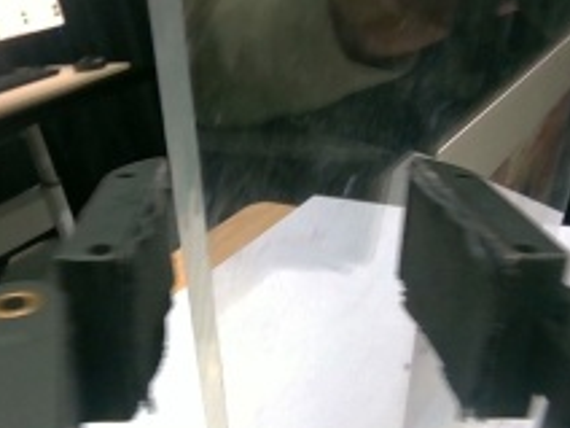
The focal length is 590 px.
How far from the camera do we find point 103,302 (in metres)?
0.080

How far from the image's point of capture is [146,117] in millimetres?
2528

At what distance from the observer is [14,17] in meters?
1.652

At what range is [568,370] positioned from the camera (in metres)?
0.075

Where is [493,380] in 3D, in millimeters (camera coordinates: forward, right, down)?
(84, 30, 24)

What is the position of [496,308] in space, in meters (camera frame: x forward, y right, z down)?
(0.081, 0.029, 0.013)

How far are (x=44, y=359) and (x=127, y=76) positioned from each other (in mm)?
1468

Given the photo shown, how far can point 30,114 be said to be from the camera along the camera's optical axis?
124.5cm

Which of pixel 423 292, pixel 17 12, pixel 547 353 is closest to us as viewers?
pixel 547 353

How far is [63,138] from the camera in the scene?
2.230 meters

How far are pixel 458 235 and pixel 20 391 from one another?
64 millimetres

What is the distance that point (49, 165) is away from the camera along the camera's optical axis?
1.777 meters

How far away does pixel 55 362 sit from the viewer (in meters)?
0.066

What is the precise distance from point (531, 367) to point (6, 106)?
1386 millimetres

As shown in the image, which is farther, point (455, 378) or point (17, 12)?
point (17, 12)

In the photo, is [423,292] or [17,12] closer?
[423,292]

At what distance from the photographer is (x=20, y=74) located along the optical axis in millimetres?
1599

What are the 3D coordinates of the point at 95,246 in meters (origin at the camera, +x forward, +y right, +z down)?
(0.083, -0.027, 0.005)

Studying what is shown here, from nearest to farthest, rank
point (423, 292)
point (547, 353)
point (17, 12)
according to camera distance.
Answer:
point (547, 353) < point (423, 292) < point (17, 12)

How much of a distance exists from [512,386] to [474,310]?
0.039 feet

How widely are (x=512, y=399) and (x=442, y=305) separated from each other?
1.8 centimetres

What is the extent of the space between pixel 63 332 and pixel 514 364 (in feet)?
0.203
